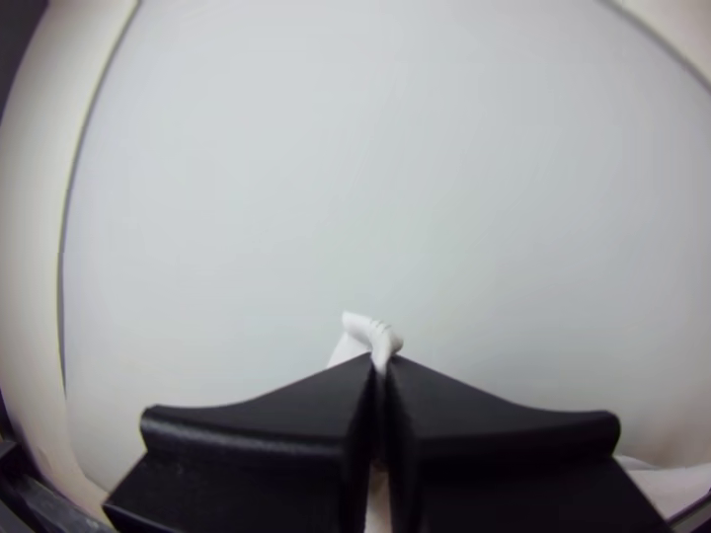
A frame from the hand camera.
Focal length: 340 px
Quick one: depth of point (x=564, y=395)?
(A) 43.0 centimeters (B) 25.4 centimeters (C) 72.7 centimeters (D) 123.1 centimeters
A
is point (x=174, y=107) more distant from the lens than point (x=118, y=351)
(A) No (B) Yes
A
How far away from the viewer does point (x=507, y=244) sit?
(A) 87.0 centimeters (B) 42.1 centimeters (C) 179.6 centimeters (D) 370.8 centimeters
B
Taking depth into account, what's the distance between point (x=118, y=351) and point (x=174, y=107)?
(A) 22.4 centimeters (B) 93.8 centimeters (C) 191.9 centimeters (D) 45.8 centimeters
D
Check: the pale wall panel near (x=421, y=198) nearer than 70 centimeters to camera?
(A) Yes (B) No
A
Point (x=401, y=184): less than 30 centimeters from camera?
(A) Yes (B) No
B
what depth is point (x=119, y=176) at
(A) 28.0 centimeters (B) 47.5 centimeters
B
